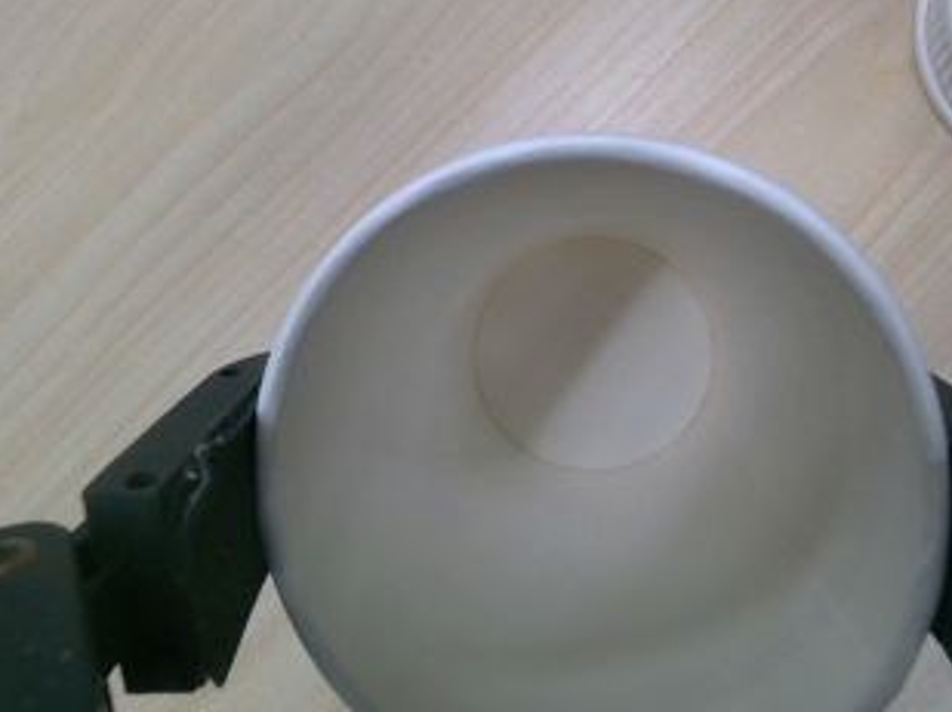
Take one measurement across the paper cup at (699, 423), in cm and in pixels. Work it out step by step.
Real size ≈ 6.9 cm
Edges: (260, 423), (941, 423)
Size in pixels = 941 − 260 = 681 px
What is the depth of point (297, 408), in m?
0.075
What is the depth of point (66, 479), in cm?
18.8
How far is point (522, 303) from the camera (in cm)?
12.0
